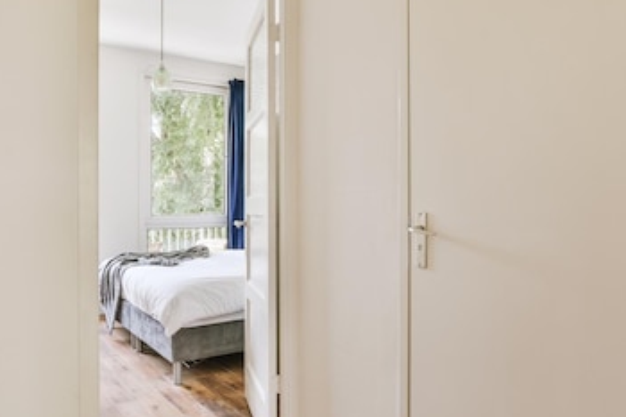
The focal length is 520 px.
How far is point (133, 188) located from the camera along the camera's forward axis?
5.49 metres

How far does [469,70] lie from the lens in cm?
148

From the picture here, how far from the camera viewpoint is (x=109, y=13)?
14.2ft

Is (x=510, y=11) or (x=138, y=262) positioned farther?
(x=138, y=262)

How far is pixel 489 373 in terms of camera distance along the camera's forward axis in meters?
1.43

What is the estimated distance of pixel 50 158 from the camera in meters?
1.64

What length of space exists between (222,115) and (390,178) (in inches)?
184

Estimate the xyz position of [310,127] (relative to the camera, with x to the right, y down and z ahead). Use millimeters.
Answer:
(-14, -326, 2122)

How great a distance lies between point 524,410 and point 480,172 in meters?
0.63

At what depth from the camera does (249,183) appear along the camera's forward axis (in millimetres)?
2766

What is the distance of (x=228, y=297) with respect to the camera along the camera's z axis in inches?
134

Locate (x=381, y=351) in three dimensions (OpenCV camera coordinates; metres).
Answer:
(0.23, 0.49, 1.78)

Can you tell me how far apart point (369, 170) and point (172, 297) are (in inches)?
72.5

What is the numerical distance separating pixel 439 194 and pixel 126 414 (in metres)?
2.11

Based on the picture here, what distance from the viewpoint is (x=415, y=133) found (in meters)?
1.65

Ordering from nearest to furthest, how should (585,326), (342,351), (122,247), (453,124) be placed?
(585,326) < (453,124) < (342,351) < (122,247)

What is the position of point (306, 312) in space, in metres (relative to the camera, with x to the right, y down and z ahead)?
(-0.03, 0.43, 2.15)

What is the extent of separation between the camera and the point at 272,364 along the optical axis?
2.18 metres

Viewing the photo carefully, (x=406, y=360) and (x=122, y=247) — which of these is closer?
(x=406, y=360)

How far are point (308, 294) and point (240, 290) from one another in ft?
4.76

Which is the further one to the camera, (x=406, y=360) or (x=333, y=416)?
(x=333, y=416)

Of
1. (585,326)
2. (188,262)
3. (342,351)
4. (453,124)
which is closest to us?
(585,326)

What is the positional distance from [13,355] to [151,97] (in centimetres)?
442
